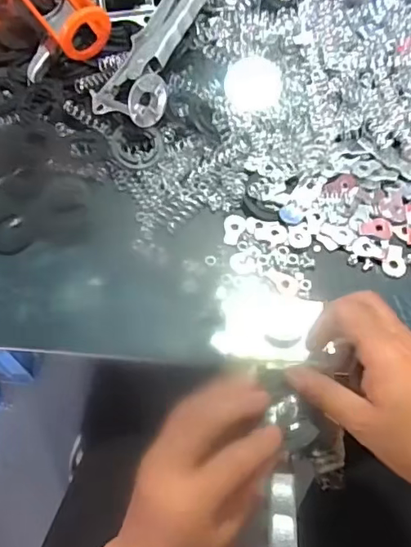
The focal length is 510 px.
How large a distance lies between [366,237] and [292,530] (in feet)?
0.807

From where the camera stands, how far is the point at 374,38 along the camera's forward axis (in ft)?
1.545

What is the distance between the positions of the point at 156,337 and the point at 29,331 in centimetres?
10.1

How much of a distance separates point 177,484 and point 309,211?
26.1 centimetres

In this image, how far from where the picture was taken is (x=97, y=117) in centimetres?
47.7

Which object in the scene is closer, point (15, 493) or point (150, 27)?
point (150, 27)

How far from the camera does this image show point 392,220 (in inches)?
17.82

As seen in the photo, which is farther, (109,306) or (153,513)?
(109,306)

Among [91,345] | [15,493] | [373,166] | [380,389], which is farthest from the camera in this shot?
[15,493]

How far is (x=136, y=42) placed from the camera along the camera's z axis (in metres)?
0.492

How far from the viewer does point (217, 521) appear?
300 mm

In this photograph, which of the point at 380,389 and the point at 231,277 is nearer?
the point at 380,389

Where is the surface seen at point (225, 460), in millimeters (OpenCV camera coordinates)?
(11, 110, 300)

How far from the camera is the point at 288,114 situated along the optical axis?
470 millimetres

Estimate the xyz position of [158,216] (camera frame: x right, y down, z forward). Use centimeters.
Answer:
(-4.1, -4.9, 44.4)

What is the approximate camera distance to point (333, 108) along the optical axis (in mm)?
469

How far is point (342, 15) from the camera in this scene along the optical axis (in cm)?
48.4

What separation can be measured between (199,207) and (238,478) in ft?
0.771

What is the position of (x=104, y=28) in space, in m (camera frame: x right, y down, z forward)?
(-0.098, -0.238, 0.500)

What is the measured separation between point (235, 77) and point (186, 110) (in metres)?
0.055

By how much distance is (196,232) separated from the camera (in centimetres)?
44.0

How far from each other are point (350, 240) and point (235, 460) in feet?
0.734

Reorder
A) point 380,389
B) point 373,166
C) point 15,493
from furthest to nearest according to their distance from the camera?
point 15,493 → point 373,166 → point 380,389
